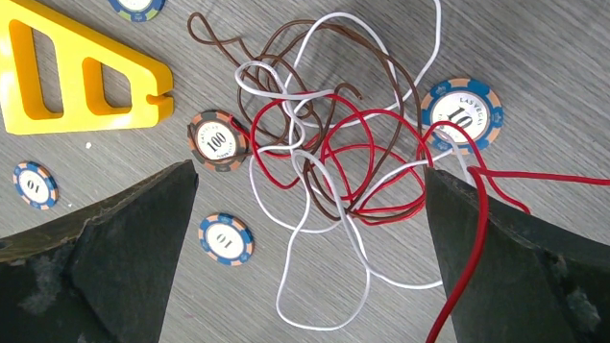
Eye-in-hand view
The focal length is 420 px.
required lateral move for the yellow triangle = Left.
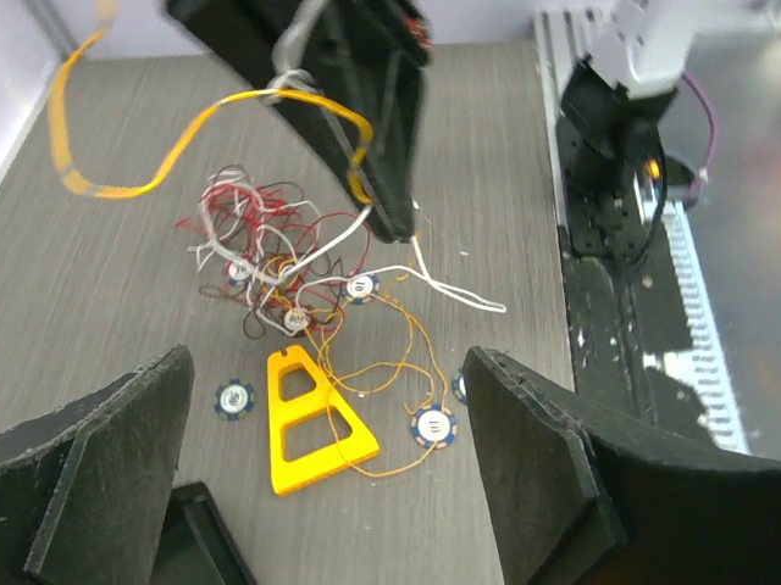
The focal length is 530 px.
required lateral move for the yellow triangle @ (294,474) = Left.
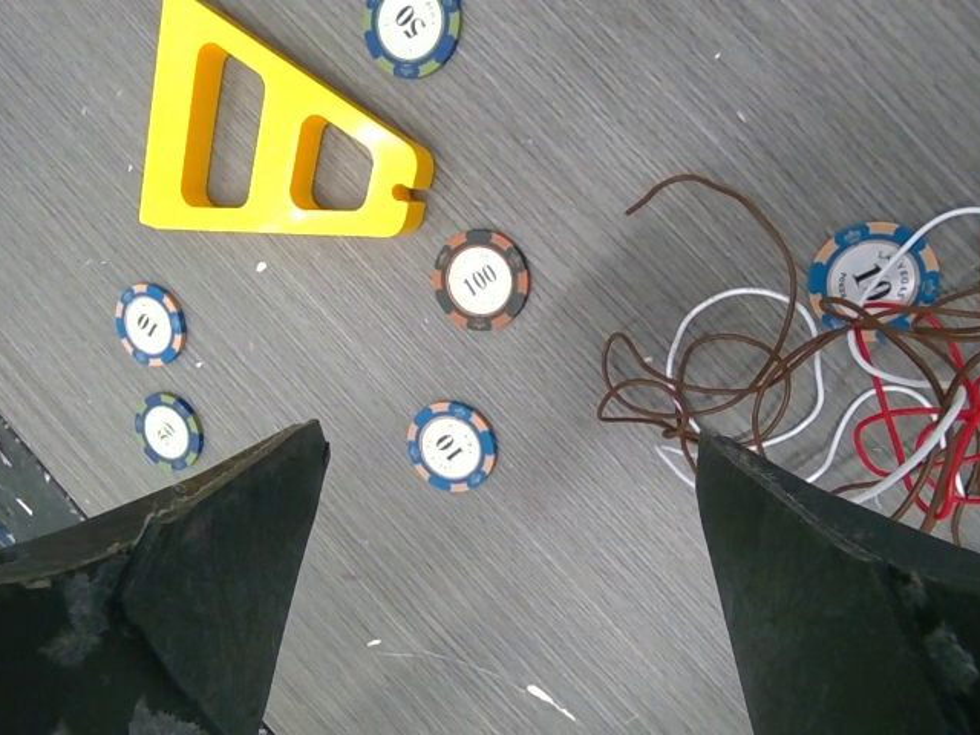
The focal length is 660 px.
required lateral move for the yellow triangle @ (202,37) = Left.
